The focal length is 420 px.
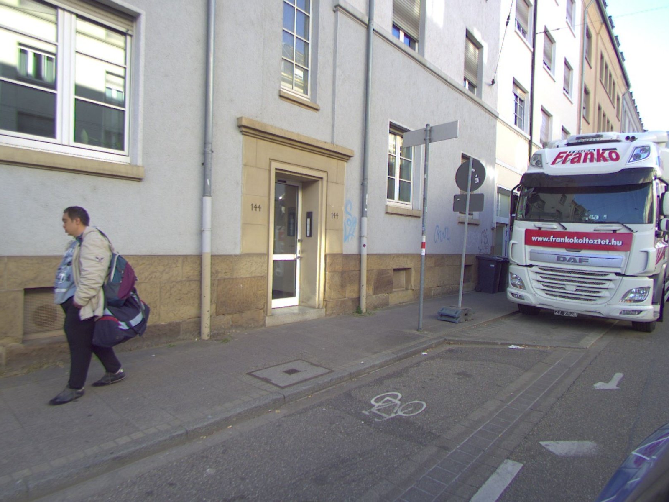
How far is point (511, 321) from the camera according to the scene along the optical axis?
8309mm

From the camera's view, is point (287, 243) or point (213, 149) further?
point (287, 243)

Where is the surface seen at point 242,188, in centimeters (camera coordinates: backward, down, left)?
(-595, -87, 134)

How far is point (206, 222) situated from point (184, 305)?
1.06m

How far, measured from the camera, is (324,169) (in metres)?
7.29

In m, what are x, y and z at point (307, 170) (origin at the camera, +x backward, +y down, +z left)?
(-6.93, -1.30, 0.46)

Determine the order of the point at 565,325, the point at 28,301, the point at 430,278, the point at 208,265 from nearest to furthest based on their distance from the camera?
1. the point at 28,301
2. the point at 208,265
3. the point at 565,325
4. the point at 430,278

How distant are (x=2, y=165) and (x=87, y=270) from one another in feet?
5.08

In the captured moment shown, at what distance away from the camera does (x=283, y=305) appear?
23.8ft

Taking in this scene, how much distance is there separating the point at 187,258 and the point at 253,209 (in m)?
1.29

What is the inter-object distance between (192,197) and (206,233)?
0.49 m

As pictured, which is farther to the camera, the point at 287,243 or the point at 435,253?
the point at 435,253

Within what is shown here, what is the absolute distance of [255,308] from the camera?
6.18m

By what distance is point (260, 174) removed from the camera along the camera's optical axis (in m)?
6.19

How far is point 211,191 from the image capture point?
5447 mm

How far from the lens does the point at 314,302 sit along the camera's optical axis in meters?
7.38

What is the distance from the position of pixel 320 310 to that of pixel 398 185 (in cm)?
376

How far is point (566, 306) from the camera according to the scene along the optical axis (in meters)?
8.00

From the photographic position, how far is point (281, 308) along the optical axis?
22.8 feet

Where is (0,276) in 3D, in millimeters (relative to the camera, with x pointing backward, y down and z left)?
(-3768, 235, 3166)

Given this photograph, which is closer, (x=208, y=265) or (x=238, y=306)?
(x=208, y=265)

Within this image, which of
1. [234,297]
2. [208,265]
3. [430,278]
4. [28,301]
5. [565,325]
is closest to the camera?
[28,301]

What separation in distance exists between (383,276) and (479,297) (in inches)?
136
